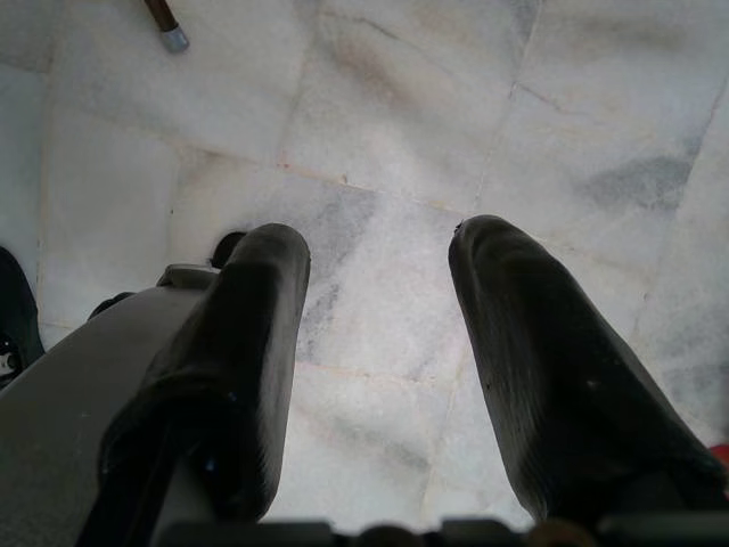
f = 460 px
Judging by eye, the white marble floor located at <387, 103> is 62 cm from the camera.
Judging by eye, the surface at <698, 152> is 71 cm from the camera.
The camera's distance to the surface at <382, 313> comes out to 66 cm.
